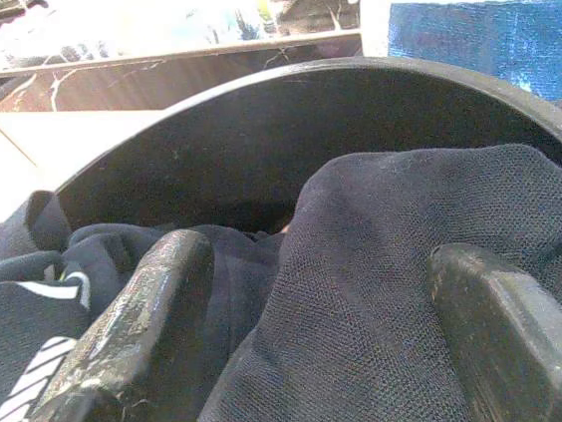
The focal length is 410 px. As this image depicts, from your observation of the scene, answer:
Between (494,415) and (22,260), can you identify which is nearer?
(494,415)

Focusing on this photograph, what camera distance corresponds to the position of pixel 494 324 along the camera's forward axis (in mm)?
70

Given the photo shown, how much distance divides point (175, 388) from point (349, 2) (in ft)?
1.766

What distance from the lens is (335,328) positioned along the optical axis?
0.108 meters

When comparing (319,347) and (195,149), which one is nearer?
(319,347)

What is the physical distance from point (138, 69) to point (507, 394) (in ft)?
2.392

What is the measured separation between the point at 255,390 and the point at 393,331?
0.038 m

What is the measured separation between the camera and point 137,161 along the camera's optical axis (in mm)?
275

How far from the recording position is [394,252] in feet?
0.395

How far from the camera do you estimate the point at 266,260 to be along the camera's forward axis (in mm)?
239

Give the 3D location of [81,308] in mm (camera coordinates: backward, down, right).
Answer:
(-141, 34, -69)

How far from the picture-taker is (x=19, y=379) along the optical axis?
0.117 meters

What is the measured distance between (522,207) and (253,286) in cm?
13.5

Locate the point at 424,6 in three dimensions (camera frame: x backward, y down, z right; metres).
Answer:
(-0.301, -0.151, 0.106)

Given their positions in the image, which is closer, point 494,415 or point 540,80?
point 494,415

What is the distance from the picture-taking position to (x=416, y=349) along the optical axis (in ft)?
0.323

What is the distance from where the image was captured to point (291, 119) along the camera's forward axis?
27.5cm

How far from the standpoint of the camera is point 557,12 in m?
0.251

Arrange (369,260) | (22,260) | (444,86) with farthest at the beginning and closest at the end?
(444,86) → (22,260) → (369,260)

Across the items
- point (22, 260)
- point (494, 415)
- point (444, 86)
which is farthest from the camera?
point (444, 86)

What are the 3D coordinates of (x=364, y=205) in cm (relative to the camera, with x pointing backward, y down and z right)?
(-13.6, -0.2, 2.8)

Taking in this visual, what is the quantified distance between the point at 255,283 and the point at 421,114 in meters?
0.127
